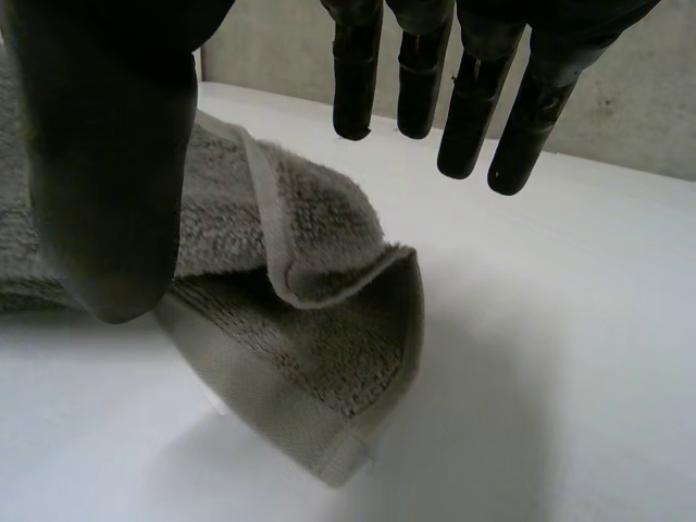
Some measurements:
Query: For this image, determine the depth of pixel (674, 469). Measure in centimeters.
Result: 15 cm.
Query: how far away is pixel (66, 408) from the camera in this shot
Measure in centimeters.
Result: Looks like 16 cm.
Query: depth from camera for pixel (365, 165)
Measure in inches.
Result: Estimated at 19 in.
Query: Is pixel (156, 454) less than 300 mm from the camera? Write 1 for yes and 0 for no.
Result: 1
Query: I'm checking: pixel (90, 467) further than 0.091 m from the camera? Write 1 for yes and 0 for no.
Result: 1
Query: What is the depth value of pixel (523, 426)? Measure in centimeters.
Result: Somewhere near 16 cm.
